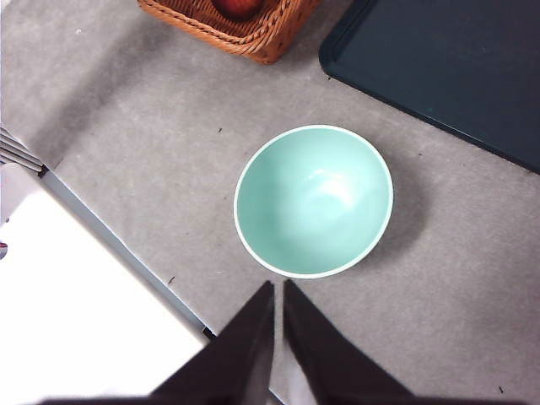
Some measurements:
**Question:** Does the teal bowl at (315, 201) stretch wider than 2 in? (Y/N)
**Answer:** Y

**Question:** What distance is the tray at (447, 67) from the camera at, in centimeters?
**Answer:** I'd estimate 33.4 cm.

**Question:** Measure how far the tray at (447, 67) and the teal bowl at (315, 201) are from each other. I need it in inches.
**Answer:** Close to 6.5 in.

